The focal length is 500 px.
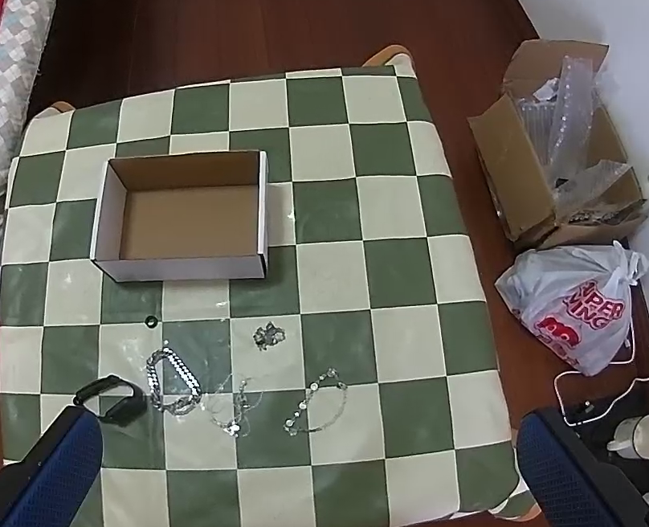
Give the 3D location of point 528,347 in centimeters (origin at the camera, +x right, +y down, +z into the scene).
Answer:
(43.5, 17.7, 98.2)

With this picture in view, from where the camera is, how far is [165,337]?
1.695ft

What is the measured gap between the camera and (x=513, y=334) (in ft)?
3.256

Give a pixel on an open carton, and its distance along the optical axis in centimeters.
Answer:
(555, 149), 100.3 centimeters

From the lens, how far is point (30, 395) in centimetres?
48.3

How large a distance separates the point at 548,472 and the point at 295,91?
0.611 metres

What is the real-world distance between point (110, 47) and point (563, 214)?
4.038ft

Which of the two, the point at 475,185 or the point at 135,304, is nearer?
the point at 135,304

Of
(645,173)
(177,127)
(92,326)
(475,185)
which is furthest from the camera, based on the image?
(475,185)

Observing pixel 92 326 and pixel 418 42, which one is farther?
pixel 418 42

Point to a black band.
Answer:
(109, 396)

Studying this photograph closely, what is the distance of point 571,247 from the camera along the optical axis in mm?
893

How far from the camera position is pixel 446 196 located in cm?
58.9

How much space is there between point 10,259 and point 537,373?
38.52 inches

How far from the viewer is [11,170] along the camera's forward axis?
0.579m

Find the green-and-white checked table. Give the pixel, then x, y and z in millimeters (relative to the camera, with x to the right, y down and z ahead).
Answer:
(394, 286), at (78, 25, 547)

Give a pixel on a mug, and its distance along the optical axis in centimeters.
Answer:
(639, 436), 80.8 centimeters

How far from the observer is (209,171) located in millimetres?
547

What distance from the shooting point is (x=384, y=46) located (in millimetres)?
1250

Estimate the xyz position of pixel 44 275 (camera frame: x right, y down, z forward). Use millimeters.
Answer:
(-338, 14, 532)

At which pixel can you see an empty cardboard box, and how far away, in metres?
(185, 215), 0.564 metres

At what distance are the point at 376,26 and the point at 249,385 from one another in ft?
3.707

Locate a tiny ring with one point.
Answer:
(151, 322)
